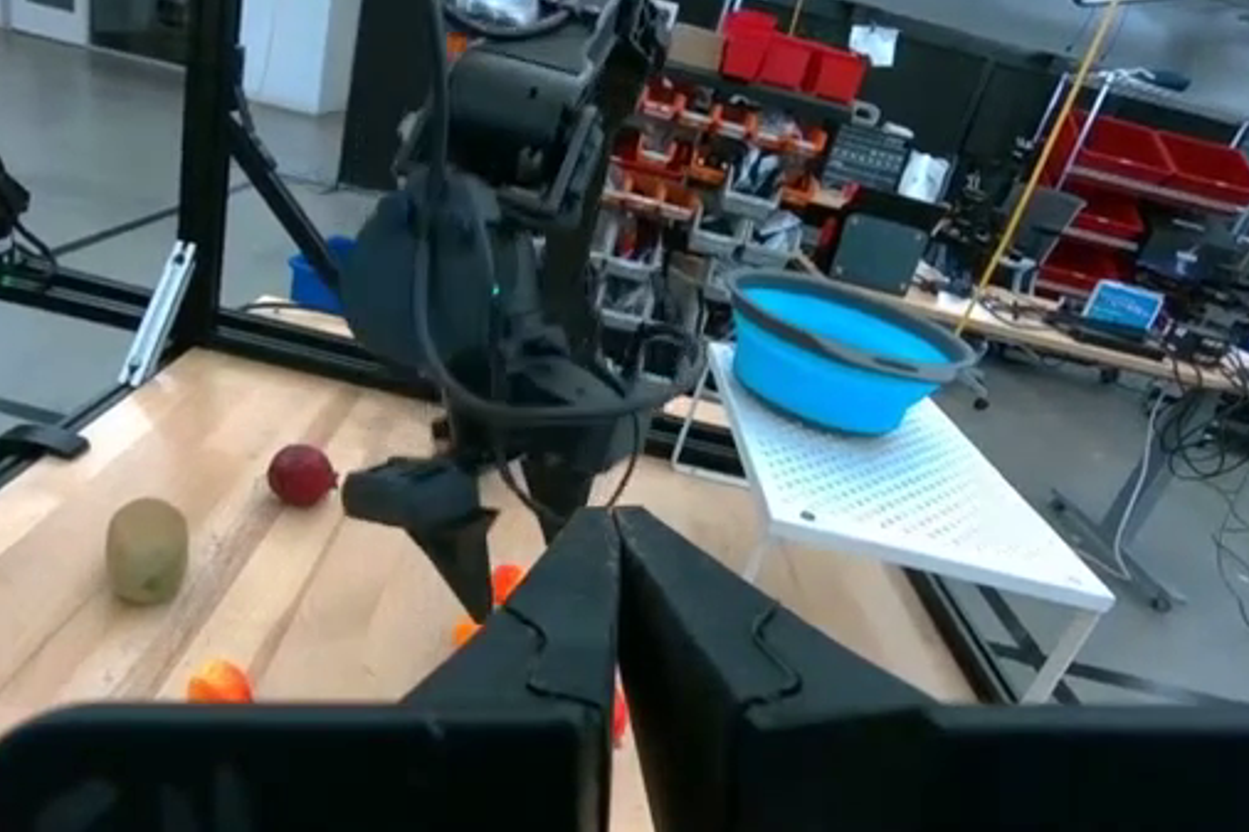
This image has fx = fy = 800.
Suppose the dark red pomegranate at [304, 480] gets nudged to the right in the picture; would it end up more centred?
Answer:
yes
Moving the dark red pomegranate at [304, 480] the greatest distance sideways to touch a side border, which border, right or left, would it touch?
Answer:
right
